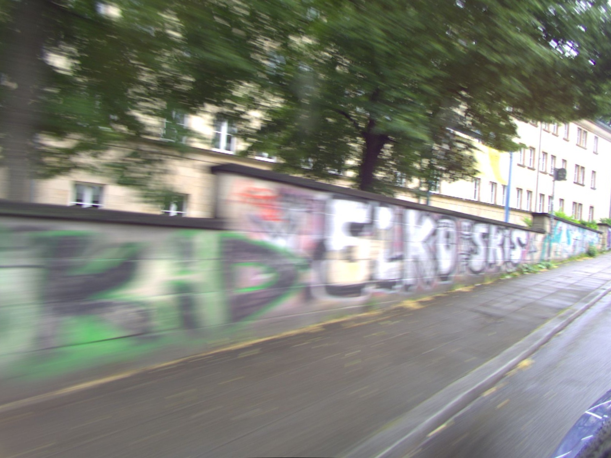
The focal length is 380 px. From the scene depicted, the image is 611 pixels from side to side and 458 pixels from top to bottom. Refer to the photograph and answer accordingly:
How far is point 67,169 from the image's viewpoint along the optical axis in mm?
8741

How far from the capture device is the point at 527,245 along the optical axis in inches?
436

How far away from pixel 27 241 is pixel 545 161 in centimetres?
4232

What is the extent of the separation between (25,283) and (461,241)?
24.1 feet

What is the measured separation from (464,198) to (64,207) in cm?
2946

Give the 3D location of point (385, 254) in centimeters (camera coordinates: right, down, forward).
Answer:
(123, 38, 588)

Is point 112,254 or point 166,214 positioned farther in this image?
point 166,214

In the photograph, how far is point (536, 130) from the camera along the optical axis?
34.9 m

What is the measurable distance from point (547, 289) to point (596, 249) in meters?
12.6

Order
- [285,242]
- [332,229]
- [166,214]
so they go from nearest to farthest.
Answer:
[166,214] → [285,242] → [332,229]

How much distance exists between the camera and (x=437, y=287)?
7.16 metres

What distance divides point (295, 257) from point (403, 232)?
244 cm

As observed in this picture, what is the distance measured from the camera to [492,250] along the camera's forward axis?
361 inches

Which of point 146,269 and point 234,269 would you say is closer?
point 146,269

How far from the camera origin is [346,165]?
11313 mm

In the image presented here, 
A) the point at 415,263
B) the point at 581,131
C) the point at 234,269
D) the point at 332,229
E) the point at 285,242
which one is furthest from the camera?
the point at 581,131

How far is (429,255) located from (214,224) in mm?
4531

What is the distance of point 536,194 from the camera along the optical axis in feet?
116

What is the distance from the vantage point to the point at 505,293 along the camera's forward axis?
24.9 ft

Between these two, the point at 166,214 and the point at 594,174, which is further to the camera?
the point at 594,174

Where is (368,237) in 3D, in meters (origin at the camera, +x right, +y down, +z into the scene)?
(0.90, 0.11, 5.52)

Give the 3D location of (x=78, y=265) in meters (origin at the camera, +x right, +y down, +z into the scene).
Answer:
(-1.73, 0.26, 2.82)

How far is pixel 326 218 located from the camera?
16.2ft
